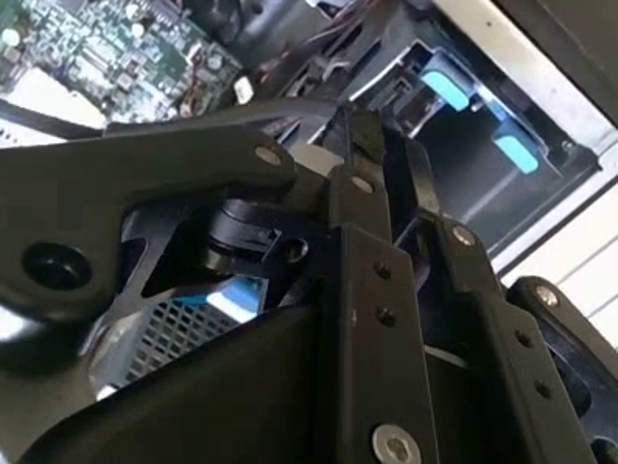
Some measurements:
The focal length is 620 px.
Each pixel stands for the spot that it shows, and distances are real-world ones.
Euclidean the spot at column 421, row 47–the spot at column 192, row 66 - 0.172 metres
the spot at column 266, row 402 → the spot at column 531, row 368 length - 0.038 metres
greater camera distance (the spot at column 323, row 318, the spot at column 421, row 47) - the spot at column 421, row 47
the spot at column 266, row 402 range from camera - 0.072 metres
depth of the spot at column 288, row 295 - 0.109 metres
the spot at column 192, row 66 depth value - 0.320 metres
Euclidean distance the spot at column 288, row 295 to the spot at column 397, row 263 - 0.024 metres
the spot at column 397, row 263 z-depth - 0.094 metres
